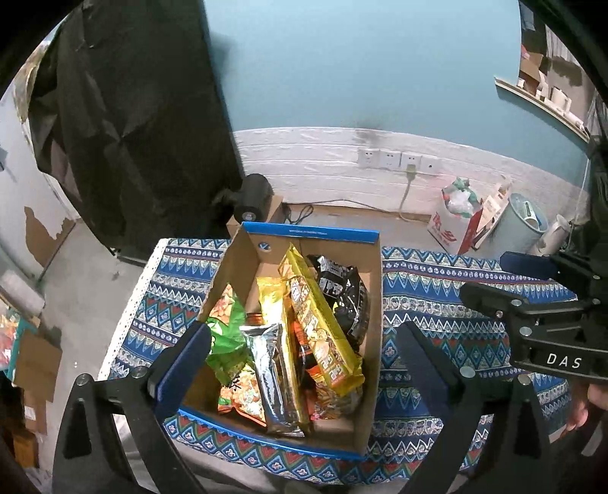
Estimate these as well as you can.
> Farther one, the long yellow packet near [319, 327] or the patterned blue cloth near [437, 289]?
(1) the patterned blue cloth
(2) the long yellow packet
1
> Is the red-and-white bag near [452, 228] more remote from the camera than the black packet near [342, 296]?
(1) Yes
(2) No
1
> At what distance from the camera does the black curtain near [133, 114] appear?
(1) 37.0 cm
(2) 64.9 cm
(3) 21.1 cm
1
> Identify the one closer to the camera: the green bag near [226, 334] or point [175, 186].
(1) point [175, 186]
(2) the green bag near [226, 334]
2
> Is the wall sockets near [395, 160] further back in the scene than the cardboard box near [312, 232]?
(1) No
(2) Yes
2
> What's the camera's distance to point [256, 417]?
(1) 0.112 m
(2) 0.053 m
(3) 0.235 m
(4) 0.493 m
3
